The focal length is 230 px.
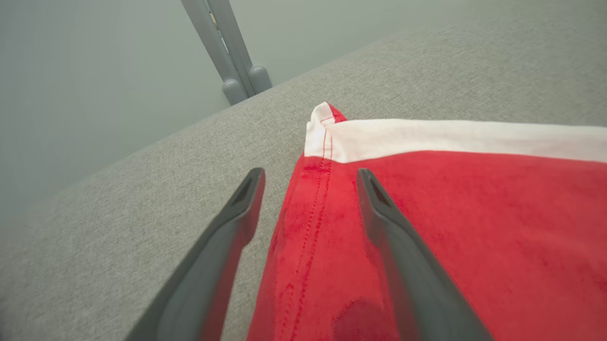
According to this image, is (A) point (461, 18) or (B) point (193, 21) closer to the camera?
(A) point (461, 18)

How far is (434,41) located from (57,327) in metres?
0.393

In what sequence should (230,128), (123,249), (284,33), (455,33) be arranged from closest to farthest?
1. (123,249)
2. (230,128)
3. (455,33)
4. (284,33)

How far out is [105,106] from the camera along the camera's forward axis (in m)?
0.400

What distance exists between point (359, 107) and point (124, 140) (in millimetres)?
482

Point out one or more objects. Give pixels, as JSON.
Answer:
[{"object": "garment", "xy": [450, 213]}]

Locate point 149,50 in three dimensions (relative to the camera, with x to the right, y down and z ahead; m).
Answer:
(-0.257, -0.188, 0.379)

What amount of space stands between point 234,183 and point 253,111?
3.51 inches

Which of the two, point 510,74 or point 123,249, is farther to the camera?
point 510,74

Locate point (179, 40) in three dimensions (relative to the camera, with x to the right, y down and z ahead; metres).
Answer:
(-0.212, -0.211, 0.390)

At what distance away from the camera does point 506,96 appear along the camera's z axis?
173 mm

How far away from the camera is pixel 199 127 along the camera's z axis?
226mm

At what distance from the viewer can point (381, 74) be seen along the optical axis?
0.227 m

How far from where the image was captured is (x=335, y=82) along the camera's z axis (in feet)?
0.764

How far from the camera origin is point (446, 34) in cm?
26.0

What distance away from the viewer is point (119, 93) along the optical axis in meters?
0.399

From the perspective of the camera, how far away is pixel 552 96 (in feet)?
0.542

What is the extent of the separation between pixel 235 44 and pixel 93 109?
277 mm
